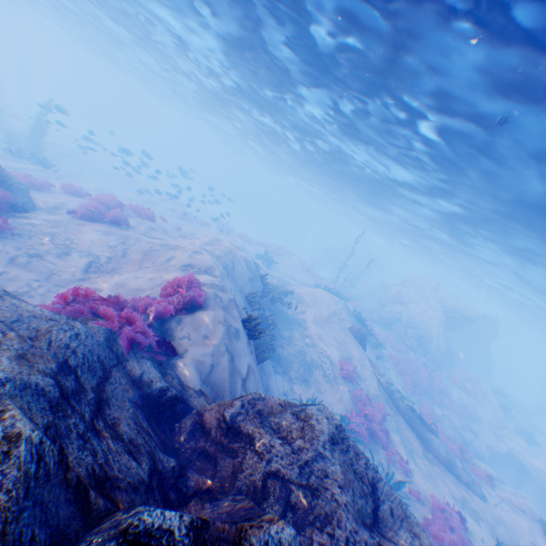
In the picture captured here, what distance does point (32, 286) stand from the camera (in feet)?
26.8

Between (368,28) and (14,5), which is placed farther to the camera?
(14,5)

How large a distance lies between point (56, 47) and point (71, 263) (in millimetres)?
100736

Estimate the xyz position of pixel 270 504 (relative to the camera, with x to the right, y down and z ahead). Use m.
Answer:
(-0.04, 3.03, 3.57)

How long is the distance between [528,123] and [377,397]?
14.0 metres

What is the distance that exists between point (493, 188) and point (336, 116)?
29.1ft

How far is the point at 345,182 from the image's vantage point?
2845 cm

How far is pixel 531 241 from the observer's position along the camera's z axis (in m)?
16.1

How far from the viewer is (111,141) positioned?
66.1 meters

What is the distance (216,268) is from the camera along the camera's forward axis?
1191 cm

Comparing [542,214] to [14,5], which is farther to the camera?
[14,5]

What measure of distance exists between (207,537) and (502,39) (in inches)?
424

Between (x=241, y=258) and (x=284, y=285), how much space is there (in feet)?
24.3

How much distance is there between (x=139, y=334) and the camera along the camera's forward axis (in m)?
5.45

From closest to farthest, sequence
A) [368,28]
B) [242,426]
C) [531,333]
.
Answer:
[242,426] < [368,28] < [531,333]

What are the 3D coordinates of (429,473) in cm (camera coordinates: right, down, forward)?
(728, 934, 1270)

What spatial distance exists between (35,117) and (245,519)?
54017 millimetres

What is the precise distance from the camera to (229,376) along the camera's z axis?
265 inches

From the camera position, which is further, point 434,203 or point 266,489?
point 434,203

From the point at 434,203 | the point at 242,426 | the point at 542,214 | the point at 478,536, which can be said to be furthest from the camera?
the point at 434,203

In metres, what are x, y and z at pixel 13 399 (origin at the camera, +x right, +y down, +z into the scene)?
(-2.43, 1.19, 2.55)

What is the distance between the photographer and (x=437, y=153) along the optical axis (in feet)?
43.2

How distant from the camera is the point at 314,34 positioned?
33.9ft
